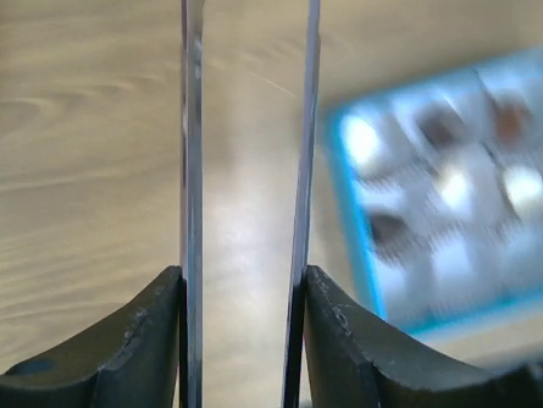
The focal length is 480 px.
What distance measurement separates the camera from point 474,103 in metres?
0.39

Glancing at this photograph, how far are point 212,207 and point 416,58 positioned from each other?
0.20 meters

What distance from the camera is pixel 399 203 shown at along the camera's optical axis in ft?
1.28

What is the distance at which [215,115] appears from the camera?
0.37 m

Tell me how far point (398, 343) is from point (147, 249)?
32.3 centimetres

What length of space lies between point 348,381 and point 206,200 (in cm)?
31.1

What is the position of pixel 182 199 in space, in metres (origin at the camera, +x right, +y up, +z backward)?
(-0.072, 0.003, -0.381)

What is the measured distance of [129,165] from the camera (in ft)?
1.22

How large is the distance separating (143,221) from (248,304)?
112 mm

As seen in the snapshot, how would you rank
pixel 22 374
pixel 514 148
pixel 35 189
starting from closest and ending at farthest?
pixel 22 374 → pixel 35 189 → pixel 514 148

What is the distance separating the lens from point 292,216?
15.58 inches

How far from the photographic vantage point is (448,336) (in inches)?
17.27

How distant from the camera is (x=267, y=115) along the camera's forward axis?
1.246 ft

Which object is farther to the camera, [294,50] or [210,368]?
[210,368]

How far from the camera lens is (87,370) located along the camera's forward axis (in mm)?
69

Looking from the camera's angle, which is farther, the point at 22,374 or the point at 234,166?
the point at 234,166

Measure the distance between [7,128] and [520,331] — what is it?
1.563 ft

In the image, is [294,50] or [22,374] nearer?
[22,374]

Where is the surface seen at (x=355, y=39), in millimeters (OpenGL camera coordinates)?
(66, 128, -380)

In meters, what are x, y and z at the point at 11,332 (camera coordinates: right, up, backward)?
(-0.216, -0.107, -0.380)

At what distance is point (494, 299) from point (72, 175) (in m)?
0.36

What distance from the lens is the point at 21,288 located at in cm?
37.5

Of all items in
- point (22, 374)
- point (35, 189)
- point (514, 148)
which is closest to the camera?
point (22, 374)
